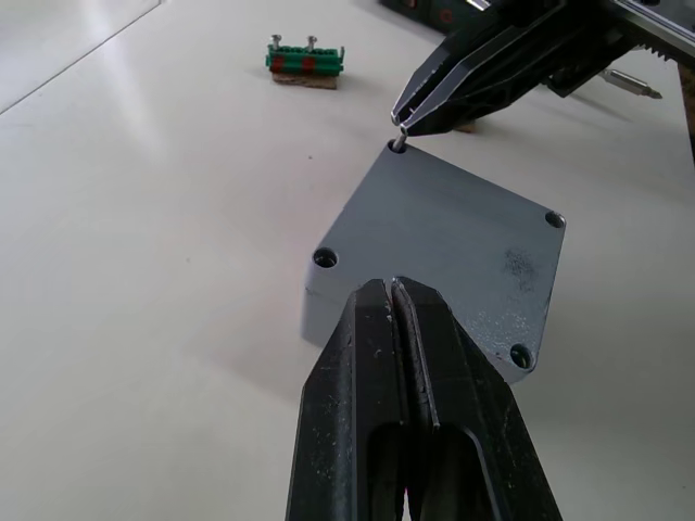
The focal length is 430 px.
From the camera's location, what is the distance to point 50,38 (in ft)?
0.89

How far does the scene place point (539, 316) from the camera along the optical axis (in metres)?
0.14

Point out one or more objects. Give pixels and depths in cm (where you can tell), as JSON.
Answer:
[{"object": "tiny silvery screw", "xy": [401, 134]}, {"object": "green connector", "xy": [307, 61], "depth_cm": 27.3}, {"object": "lid", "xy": [444, 255], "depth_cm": 14.4}]

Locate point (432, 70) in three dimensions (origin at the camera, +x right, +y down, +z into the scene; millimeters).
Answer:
(31, -70, 158)

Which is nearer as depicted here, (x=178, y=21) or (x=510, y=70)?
(x=510, y=70)

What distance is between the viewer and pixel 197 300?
7.36 inches

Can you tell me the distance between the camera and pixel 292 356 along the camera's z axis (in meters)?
0.18

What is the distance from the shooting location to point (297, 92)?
0.28 meters

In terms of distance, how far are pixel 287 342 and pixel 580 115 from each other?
275 millimetres

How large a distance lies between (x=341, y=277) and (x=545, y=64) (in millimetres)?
103

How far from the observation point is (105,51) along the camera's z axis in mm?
271

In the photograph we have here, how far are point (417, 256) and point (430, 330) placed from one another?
0.238ft

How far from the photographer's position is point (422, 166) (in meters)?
0.17

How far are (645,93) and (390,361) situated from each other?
1.289ft

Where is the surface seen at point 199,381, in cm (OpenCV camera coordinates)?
(-5.9, 4.8, 16.8)

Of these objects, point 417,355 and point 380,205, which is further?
point 380,205

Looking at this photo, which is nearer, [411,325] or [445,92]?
[411,325]

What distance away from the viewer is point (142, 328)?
0.579ft
